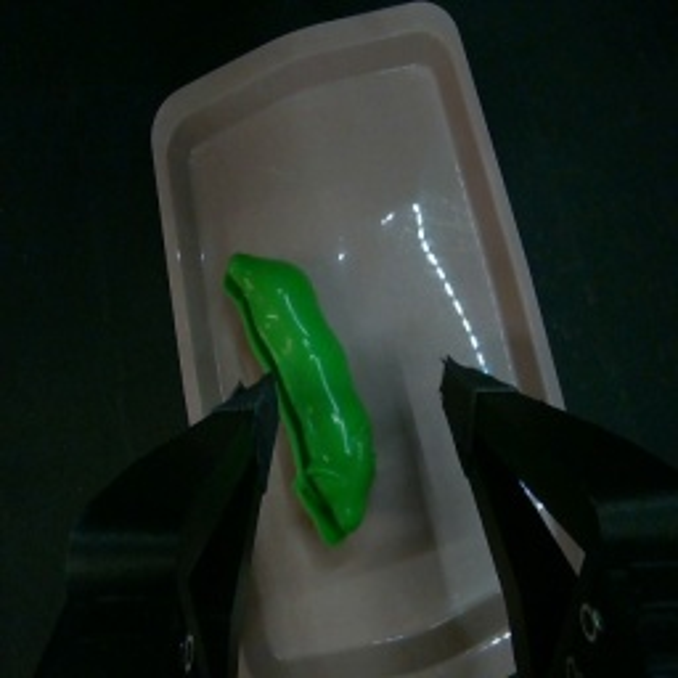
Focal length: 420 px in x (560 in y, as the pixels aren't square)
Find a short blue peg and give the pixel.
Not visible.
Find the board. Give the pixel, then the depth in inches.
Not in frame.
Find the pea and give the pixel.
[308, 393]
